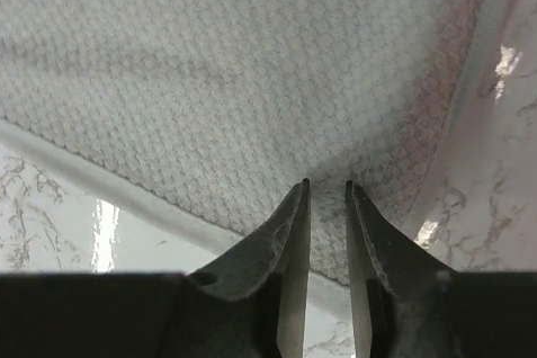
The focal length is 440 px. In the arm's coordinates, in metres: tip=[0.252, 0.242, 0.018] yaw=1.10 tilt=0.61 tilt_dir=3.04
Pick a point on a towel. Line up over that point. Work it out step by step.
Towel: at (217, 34)
Spot straight below the gripper: (330, 188)
Offset right in the picture ≈ -0.038 m
Offset up in the picture ≈ 0.053 m
Picture right, in the arm's axes = (cos(yaw), sin(yaw)) = (cos(1.10), sin(1.10)) = (0.454, 0.891)
Picture up, in the arm's axes = (-sin(yaw), cos(yaw)) = (-0.891, 0.454)
Move = offset right · picture right + offset up · picture up = -0.038 · (0.454, 0.891) + 0.053 · (-0.891, 0.454) = (-0.064, -0.010) m
Goal = tip + move = (0.252, 0.242) + (-0.064, -0.010) = (0.188, 0.232) m
Distance to move = √((-0.064)² + (-0.010)²) = 0.065 m
Lined up to begin with (within 0.02 m)? 0.065 ≥ 0.02, so no
